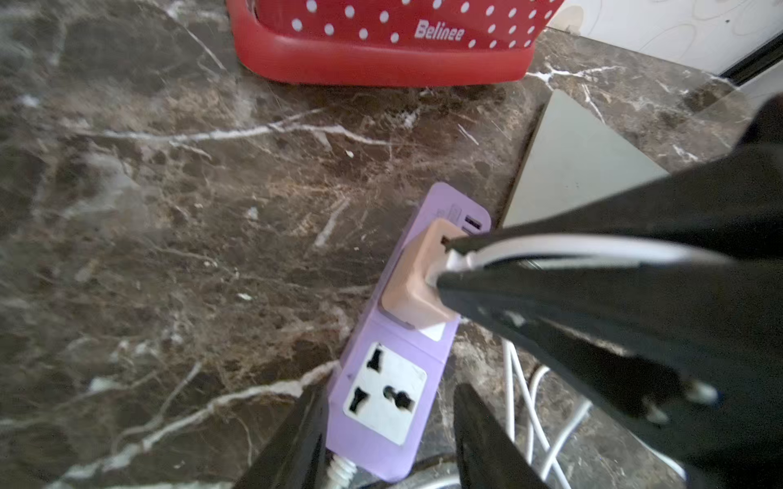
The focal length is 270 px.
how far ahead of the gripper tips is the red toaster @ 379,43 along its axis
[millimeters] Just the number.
177
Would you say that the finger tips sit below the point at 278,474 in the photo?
no
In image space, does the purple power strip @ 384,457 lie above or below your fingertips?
below
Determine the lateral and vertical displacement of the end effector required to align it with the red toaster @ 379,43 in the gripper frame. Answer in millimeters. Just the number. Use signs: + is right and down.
-6, -120
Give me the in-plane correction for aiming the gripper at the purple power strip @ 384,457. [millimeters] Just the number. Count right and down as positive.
-2, +53
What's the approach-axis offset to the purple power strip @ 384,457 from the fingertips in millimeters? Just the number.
10
